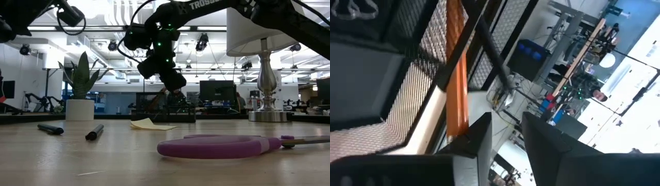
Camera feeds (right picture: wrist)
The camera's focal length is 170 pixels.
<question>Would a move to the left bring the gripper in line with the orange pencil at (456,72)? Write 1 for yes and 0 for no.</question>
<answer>1</answer>
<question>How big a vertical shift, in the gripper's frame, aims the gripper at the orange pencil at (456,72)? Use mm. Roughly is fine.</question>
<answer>up 34</answer>
